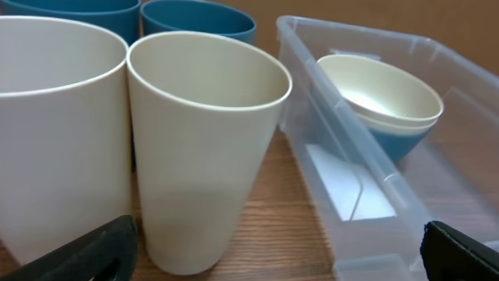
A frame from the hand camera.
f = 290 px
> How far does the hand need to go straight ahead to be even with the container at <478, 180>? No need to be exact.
25 cm.
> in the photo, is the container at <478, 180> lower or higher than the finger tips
Higher.
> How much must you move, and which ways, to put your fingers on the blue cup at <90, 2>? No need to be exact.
Left by 16 cm, up by 6 cm, forward by 19 cm.
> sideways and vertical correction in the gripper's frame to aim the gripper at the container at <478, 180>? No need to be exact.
Right by 27 cm, down by 17 cm.
